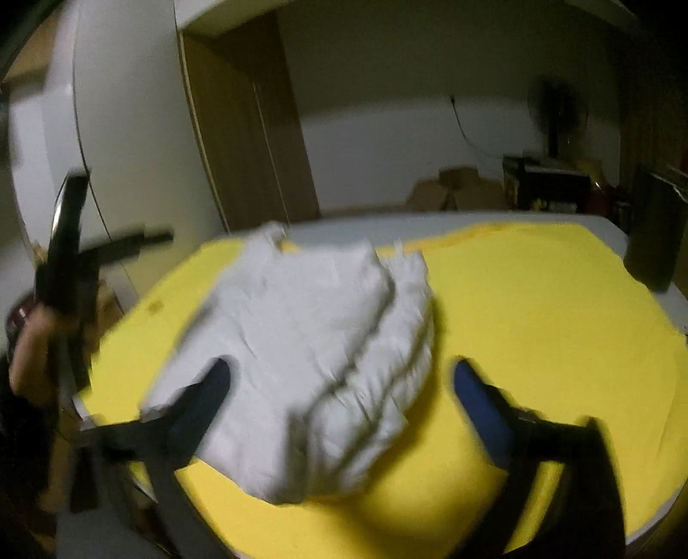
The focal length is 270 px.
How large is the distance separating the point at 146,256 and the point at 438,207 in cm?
114.9

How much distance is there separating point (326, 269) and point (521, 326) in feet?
0.90

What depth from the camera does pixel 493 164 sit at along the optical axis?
1335mm

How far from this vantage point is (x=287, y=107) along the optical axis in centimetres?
139.6

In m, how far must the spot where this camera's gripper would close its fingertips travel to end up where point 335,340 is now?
0.07

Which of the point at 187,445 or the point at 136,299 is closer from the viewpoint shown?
the point at 187,445

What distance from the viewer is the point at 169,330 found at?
1.472 ft

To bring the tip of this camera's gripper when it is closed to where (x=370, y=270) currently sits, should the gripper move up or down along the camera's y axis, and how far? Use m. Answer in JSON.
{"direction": "up", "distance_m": 0.052}

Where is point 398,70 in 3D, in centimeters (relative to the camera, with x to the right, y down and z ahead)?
(34.2, -131.1, 119.0)

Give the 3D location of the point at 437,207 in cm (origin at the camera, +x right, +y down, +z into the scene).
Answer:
(42.9, -35.1, 110.7)

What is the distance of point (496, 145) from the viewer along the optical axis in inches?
49.66

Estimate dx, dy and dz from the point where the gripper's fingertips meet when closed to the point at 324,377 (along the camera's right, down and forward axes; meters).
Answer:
(-0.013, 0.026, 0.044)

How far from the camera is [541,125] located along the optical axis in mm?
1062

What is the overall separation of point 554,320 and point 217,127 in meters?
1.23

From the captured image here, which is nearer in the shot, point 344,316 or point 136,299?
point 344,316

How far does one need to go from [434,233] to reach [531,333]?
0.35m

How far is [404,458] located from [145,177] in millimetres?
905

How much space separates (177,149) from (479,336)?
1.00m

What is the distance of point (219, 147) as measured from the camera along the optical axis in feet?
2.97

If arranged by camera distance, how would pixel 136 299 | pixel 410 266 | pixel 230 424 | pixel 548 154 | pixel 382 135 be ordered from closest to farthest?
pixel 230 424
pixel 410 266
pixel 136 299
pixel 548 154
pixel 382 135

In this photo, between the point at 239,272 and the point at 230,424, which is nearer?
the point at 230,424

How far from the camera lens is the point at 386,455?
0.678 ft

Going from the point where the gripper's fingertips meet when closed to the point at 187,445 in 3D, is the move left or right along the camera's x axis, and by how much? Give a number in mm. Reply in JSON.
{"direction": "left", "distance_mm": 50}

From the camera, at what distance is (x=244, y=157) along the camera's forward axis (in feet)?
3.52

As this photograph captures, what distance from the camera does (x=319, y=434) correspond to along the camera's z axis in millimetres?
135

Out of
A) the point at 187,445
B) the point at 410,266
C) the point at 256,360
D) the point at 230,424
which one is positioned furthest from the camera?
the point at 410,266

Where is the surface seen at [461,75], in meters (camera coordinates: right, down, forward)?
(0.714, -1.260, 1.085)
